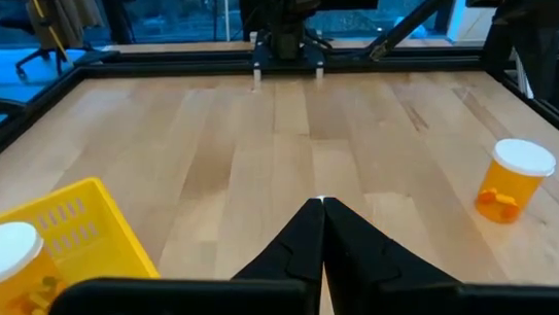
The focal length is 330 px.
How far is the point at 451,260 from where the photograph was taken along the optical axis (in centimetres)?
27.6

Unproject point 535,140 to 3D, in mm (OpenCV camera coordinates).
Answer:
(327, -22, 417)

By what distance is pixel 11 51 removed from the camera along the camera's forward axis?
2.914 metres

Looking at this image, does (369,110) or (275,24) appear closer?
(369,110)

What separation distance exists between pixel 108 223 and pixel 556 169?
0.470 meters

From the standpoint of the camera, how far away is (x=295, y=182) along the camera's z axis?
0.358 meters

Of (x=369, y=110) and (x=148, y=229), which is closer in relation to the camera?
(x=148, y=229)

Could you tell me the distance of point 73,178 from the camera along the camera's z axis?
367 millimetres

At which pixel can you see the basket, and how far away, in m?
(64, 223), 0.270 m

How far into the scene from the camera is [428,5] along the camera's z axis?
52.1 cm

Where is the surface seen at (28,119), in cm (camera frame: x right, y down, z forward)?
(-34.4, -5.1, 45.5)

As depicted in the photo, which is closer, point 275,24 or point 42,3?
point 275,24

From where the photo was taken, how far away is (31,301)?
8.50 inches

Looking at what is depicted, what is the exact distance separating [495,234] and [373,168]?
0.132 meters

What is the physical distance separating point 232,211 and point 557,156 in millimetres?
386

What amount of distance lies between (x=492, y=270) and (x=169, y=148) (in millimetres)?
356

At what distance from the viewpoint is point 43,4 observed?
1542 millimetres

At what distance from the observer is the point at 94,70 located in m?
0.582
